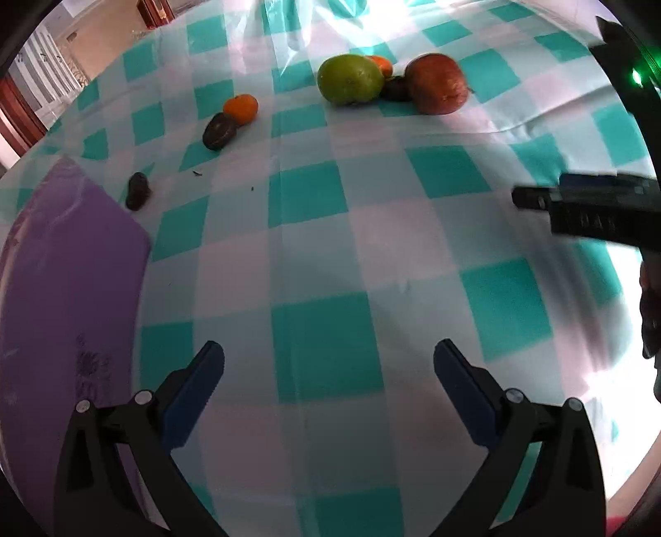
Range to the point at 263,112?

Approximately 0.246m.

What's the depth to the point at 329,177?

Approximately 0.181m.

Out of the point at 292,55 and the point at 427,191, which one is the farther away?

The point at 292,55.

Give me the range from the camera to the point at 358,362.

Approximately 0.124m.

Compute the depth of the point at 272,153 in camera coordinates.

Approximately 0.206m.

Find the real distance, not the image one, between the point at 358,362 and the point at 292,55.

Approximately 0.370m.

